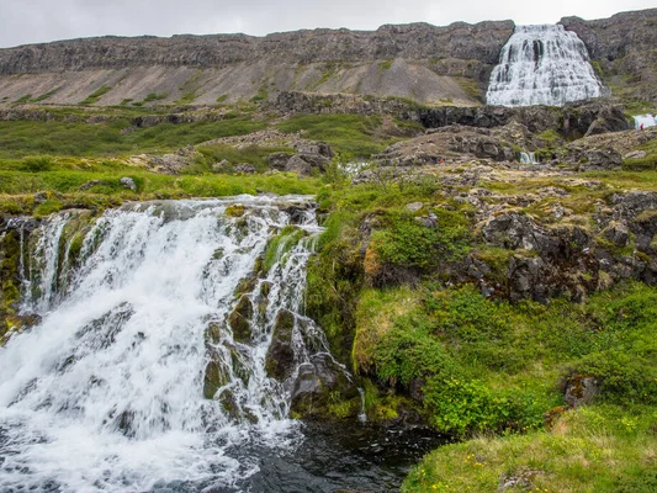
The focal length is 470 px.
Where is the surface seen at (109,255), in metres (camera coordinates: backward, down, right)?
(-19.24, 0.39, -9.16)

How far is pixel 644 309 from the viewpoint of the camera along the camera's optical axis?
13.2 meters

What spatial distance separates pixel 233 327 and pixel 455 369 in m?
6.96

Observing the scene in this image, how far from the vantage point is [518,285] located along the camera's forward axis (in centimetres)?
1414

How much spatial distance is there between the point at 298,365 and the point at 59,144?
69997mm

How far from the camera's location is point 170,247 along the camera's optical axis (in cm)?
1925

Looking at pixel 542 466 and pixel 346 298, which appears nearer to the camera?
pixel 542 466

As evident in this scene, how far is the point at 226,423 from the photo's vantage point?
1260 cm

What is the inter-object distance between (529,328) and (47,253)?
18780mm

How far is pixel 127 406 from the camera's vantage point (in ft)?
42.1

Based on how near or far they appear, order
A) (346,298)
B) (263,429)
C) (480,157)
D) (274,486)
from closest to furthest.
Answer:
1. (274,486)
2. (263,429)
3. (346,298)
4. (480,157)

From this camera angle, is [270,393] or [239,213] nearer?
[270,393]

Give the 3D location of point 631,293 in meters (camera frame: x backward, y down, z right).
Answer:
(-13.99, 1.40, 8.93)

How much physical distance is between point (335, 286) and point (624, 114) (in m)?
79.4

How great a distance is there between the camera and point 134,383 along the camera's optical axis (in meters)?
13.5

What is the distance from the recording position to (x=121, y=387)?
528 inches

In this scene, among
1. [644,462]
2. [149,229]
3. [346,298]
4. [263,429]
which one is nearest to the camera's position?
[644,462]

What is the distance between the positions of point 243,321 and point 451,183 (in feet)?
42.3

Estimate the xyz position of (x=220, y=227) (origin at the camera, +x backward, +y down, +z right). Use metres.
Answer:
(-19.59, -0.81, -4.59)

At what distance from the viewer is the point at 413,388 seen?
1232 centimetres

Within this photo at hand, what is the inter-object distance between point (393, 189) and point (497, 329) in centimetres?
777

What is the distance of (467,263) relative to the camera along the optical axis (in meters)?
14.7

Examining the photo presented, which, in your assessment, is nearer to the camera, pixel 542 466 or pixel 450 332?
pixel 542 466
